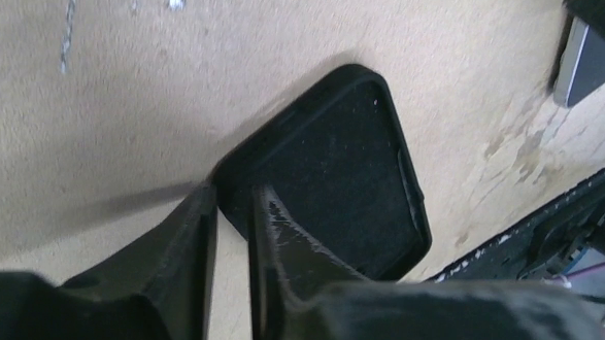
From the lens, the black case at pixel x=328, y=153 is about 16.7 cm away.
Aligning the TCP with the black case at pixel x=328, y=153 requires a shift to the right.
